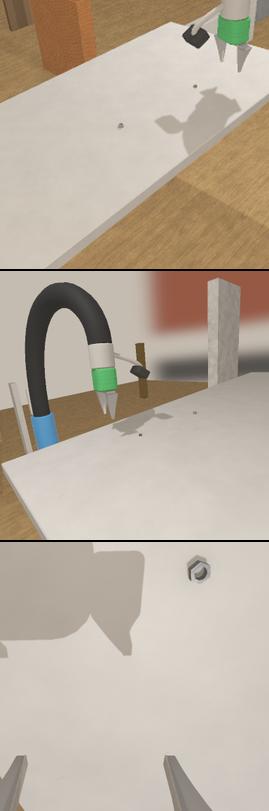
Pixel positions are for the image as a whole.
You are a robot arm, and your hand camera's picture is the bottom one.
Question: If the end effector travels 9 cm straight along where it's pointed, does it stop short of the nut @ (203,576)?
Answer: no

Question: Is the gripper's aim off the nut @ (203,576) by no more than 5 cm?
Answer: no

